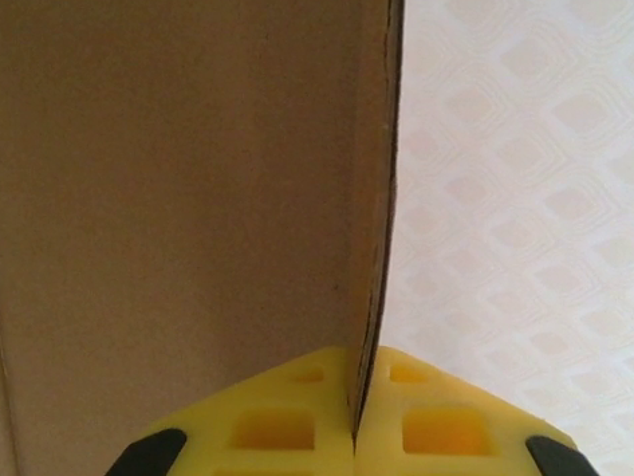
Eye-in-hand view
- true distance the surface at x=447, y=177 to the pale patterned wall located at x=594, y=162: 3.9 inches
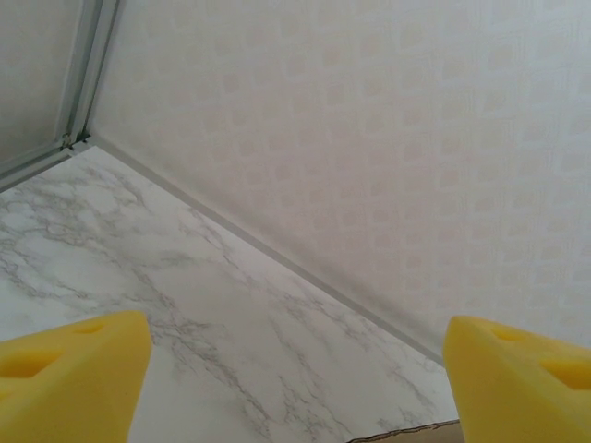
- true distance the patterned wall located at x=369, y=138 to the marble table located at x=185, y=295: 12.6 inches
